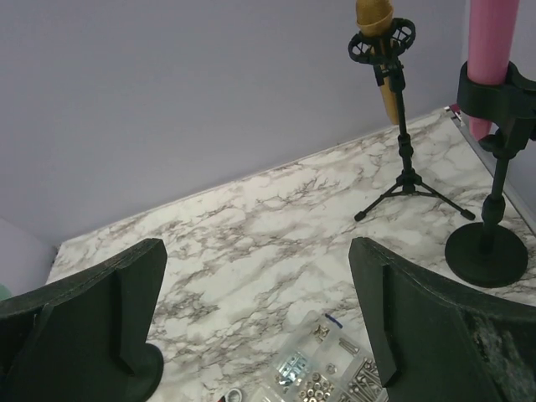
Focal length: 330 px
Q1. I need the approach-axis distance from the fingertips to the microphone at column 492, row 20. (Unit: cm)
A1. 20.2 centimeters

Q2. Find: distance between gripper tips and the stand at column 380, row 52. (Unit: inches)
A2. 17.0 inches

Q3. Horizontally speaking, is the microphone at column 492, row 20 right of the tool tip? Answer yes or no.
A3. yes

